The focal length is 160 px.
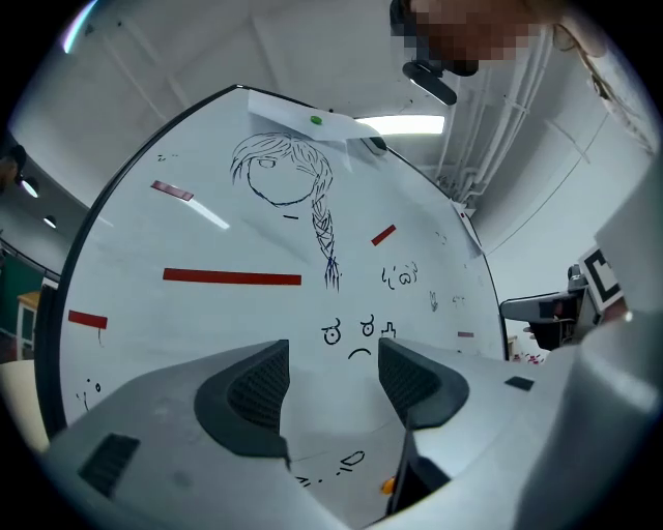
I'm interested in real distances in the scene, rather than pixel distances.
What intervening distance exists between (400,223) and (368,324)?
0.684ft

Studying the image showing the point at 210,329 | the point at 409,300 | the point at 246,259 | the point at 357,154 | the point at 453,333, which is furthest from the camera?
the point at 357,154

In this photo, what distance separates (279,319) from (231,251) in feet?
0.26

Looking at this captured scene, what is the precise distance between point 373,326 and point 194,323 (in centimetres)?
17.8

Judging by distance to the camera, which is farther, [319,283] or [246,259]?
[319,283]

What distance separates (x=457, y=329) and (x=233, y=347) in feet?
1.24

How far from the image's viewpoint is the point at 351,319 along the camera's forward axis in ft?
0.54

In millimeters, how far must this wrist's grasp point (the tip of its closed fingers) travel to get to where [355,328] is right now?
57

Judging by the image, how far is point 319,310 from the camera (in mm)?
152

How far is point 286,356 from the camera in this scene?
0.277ft

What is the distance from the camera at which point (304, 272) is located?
0.521 ft

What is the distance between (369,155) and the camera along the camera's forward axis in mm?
349

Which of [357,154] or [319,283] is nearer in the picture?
[319,283]

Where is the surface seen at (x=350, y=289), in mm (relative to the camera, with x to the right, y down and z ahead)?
(19, 29, 178)

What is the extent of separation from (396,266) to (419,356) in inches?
7.15

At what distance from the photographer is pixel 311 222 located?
0.610 feet

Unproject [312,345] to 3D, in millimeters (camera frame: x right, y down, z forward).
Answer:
(-20, 75, 136)

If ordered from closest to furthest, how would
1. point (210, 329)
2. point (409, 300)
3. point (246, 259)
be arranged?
1. point (210, 329)
2. point (246, 259)
3. point (409, 300)

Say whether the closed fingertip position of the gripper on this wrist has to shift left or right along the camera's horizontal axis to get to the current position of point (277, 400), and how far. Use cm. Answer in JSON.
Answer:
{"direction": "left", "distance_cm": 4.0}

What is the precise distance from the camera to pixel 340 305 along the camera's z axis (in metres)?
0.16

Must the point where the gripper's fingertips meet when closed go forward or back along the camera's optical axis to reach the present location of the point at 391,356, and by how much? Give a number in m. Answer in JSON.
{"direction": "back", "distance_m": 0.032}

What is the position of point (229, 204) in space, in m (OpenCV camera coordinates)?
(-0.113, -0.065, 0.144)

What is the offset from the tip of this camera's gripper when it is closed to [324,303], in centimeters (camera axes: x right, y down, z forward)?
(-1.8, -1.3, 4.7)

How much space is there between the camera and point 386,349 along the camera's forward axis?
0.08 metres

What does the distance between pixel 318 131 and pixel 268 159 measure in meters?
0.17

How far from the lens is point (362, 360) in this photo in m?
0.15
